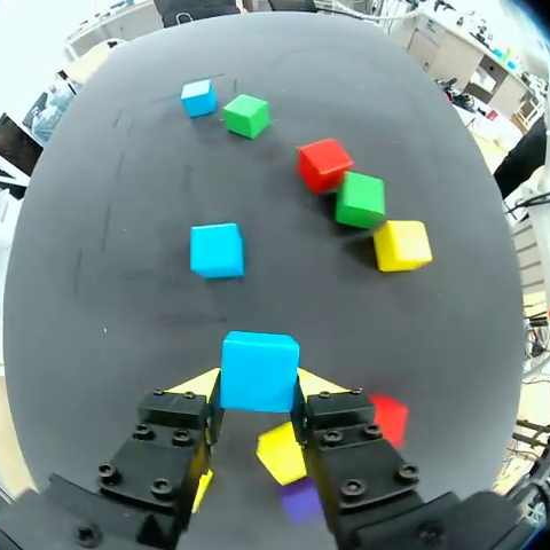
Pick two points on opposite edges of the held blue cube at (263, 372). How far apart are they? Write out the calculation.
Physical span ≈ 3.1 cm
Endpoints: (220, 369), (297, 375)
Apparent span = sqrt((297 - 220)^2 + (375 - 369)^2) = 77 px
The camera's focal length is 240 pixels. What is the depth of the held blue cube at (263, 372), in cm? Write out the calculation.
Depth = focal length * physical span / apparent span = 240 * 3.1 / 77 = 9.7 cm
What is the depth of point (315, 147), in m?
0.163
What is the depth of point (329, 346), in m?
0.163
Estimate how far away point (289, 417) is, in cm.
15.6
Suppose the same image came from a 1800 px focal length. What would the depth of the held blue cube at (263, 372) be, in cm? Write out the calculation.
Depth = focal length * physical span / apparent span = 1800 * 3.1 / 77 = 72.5 cm
